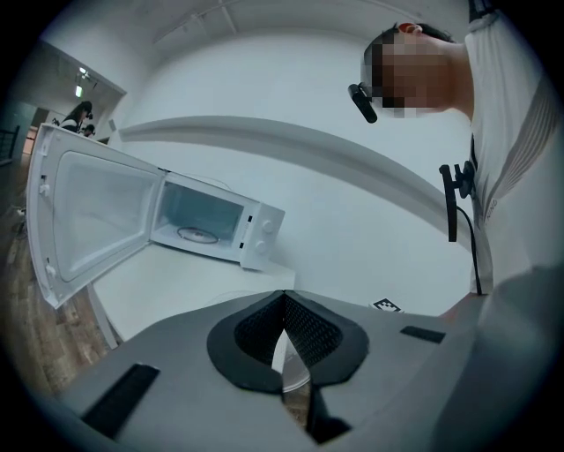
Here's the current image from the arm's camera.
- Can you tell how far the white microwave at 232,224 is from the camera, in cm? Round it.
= 66
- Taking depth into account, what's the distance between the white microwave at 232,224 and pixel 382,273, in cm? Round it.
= 95
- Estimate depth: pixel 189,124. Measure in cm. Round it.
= 81
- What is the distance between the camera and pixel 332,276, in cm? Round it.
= 75
